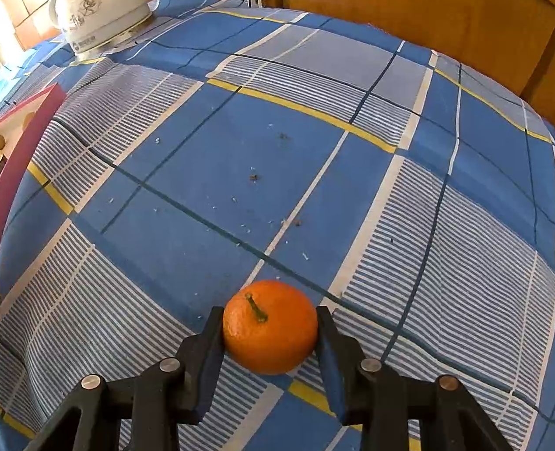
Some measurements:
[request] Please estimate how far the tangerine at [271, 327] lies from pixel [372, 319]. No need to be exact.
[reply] Close to 6 centimetres.
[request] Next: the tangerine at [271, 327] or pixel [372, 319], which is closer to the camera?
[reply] The tangerine at [271, 327], I think.
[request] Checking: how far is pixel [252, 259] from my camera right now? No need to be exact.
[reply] The camera is 14 centimetres from pixel [252, 259].
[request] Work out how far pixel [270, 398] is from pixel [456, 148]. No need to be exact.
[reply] 21 centimetres
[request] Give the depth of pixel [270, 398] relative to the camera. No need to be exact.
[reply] I'd estimate 10 centimetres.
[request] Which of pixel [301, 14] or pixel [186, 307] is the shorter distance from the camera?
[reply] Pixel [186, 307], it seems.
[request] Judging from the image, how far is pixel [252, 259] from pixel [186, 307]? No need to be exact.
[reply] That's roughly 4 centimetres.
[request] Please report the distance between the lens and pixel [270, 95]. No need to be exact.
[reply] I'd say 19 centimetres.
